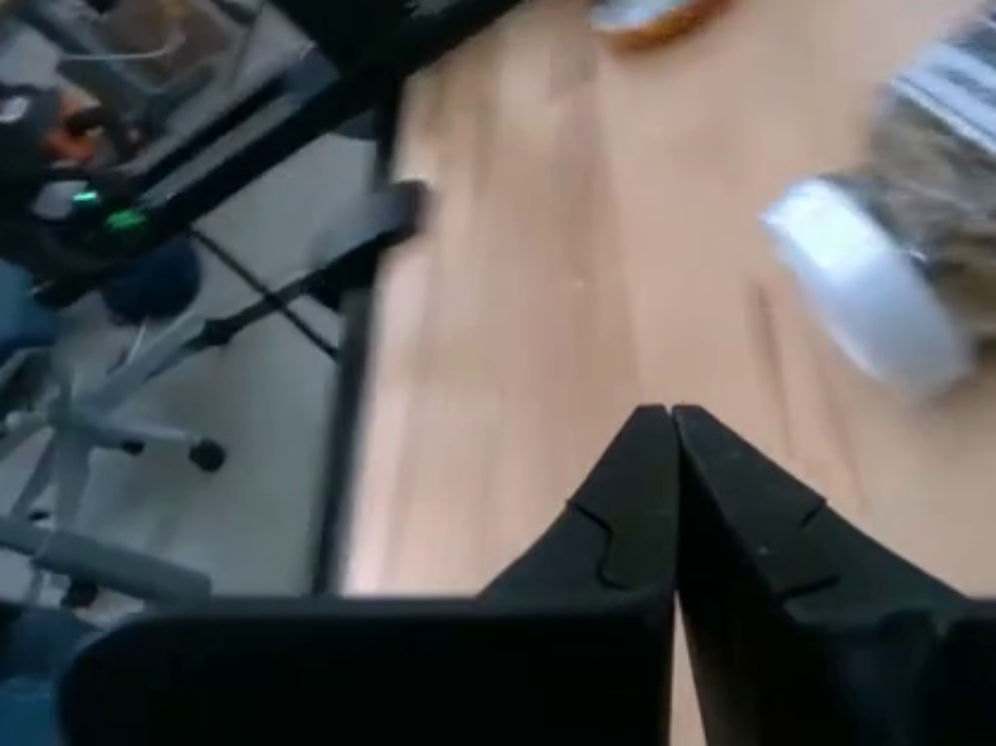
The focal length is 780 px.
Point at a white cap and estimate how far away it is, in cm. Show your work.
Position in the image: (894, 327)
Opposite edges: (794, 189), (941, 392)
Size in the image = sqrt((941 - 794)^2 + (392 - 189)^2) = 251 px
Actual size: about 4.5 cm
Distance = focal length * actual size / size in the image = 780 * 4.5 / 251 = 14.0 cm
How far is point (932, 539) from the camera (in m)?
0.136
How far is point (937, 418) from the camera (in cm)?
14.7
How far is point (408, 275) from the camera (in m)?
0.273
